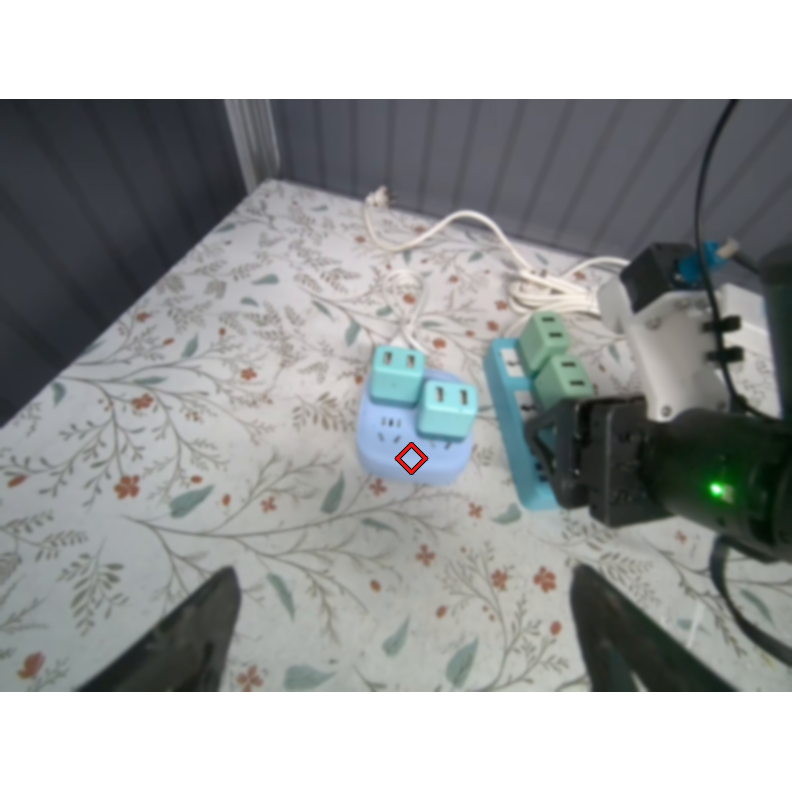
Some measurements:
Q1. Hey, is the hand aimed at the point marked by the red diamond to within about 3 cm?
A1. no

